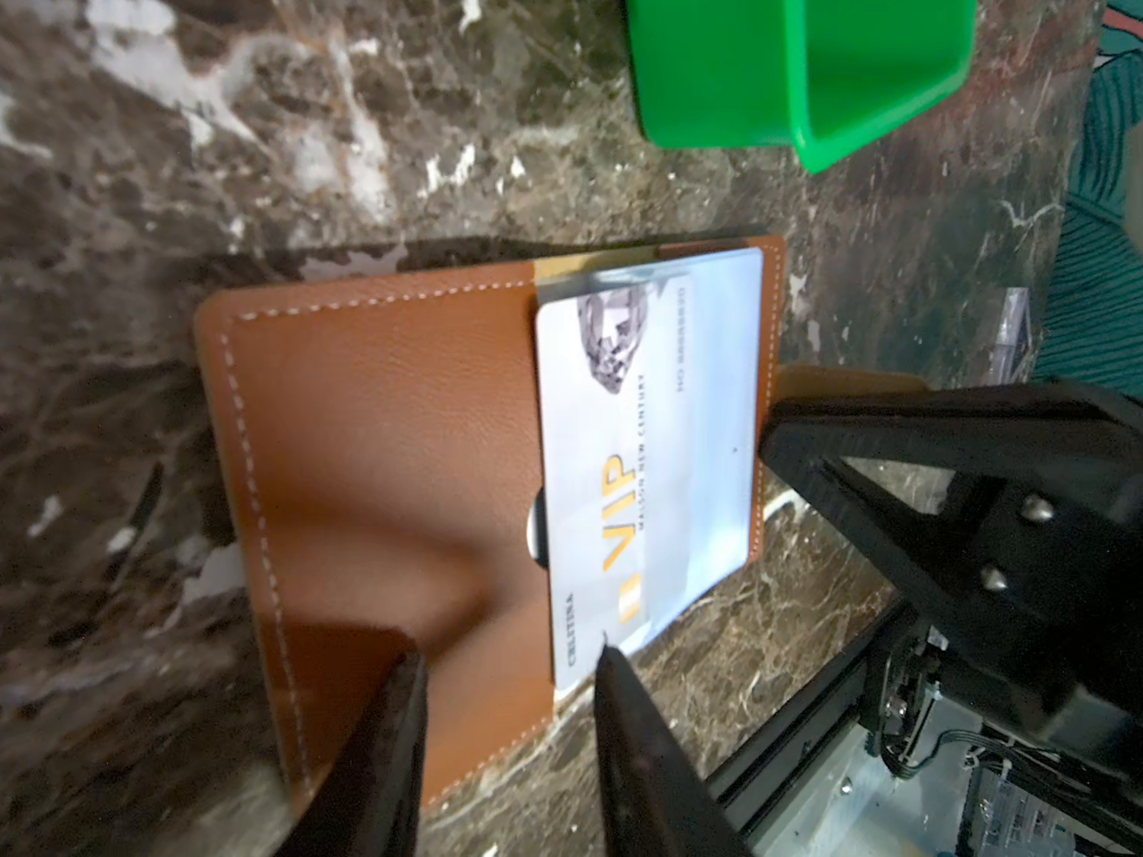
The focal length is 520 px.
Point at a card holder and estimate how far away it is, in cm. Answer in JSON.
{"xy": [369, 383], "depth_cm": 8.4}
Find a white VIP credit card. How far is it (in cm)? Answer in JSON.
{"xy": [650, 345], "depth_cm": 12.2}
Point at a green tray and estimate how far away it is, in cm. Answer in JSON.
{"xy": [767, 61], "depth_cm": 8.8}
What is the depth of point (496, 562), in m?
0.10
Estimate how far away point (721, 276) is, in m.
0.14
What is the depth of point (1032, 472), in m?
0.12
